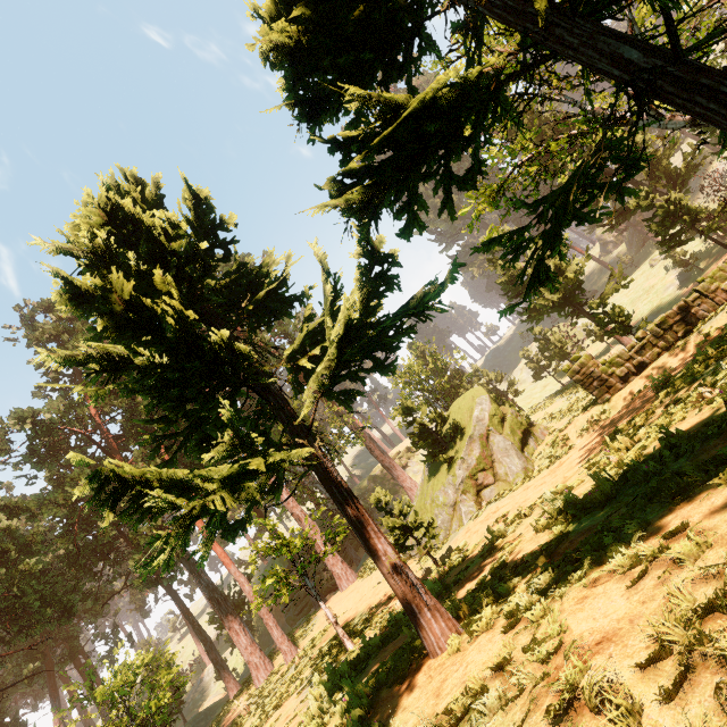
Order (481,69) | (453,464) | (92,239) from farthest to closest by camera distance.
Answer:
(453,464) > (92,239) > (481,69)

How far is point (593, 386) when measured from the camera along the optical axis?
15.8 meters

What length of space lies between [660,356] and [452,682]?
1551cm

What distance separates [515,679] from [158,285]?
20.4ft

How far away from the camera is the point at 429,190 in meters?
74.0

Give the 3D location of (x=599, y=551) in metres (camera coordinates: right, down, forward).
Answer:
(2.64, 2.11, 4.08)

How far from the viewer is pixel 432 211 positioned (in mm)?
70938

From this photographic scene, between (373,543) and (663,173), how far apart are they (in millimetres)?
36097

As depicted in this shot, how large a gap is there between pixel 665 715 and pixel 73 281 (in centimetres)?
787

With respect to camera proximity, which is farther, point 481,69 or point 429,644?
point 429,644

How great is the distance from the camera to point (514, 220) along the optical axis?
216 feet

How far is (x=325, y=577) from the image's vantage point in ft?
133

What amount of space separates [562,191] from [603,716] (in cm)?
428

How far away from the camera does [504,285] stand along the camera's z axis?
29531mm

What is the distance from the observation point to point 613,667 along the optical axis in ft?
7.67

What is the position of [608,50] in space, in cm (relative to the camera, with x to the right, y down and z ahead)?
(188, -240, 279)

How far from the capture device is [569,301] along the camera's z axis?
86.9 ft

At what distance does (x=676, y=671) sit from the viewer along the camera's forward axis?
201 centimetres

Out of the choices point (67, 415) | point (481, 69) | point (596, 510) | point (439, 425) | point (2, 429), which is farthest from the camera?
point (67, 415)

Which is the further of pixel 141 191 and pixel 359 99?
pixel 141 191

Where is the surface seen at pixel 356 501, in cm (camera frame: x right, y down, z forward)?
(-12, 222, 584)

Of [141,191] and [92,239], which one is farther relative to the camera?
[141,191]

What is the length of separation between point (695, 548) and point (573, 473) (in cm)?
893
